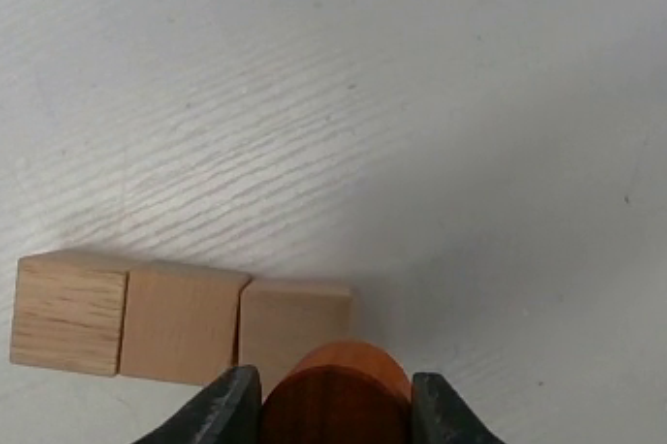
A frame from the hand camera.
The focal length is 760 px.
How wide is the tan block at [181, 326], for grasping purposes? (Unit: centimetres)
About 3.0 cm
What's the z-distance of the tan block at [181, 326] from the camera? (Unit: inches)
About 8.1 in
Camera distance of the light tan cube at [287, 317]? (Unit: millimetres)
About 204 mm
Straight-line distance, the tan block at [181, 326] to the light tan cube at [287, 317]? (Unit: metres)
About 0.029 m
